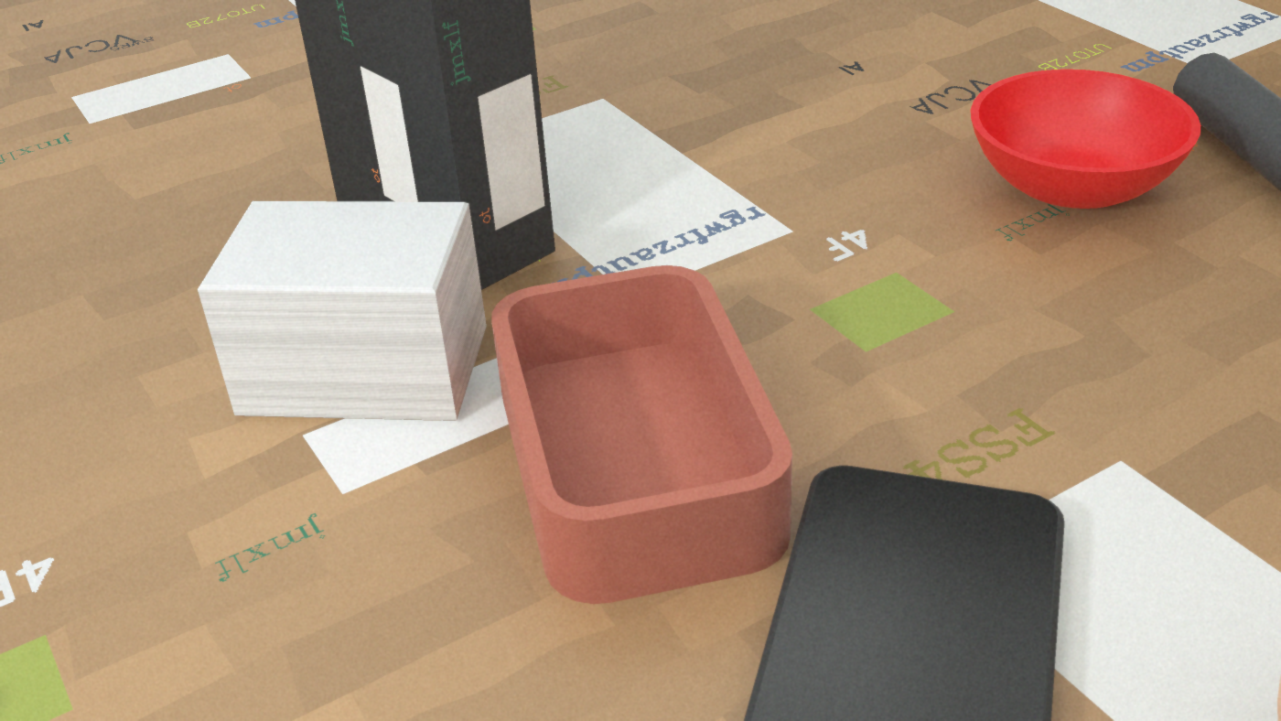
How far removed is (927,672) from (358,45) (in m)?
0.275

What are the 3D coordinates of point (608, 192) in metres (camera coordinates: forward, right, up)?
(0.527, -0.012, 0.064)

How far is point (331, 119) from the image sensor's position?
0.495m

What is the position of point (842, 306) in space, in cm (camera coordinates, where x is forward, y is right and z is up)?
(45.9, 6.7, 1.8)

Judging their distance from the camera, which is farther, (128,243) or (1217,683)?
(128,243)

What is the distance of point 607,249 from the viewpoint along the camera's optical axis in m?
0.494

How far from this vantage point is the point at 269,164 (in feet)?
1.831

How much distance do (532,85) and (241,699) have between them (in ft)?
0.714

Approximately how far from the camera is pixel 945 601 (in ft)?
1.120

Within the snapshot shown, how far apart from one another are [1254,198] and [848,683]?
0.284m

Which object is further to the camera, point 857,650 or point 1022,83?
point 1022,83

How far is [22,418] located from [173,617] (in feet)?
0.368

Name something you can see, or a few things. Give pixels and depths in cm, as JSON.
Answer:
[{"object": "tray", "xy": [640, 428], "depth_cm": 40.9}]

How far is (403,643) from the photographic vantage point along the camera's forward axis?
350mm

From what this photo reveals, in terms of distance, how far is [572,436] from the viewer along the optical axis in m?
0.407

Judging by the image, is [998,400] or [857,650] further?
[998,400]

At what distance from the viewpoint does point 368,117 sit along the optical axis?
18.65 inches

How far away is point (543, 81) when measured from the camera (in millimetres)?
607
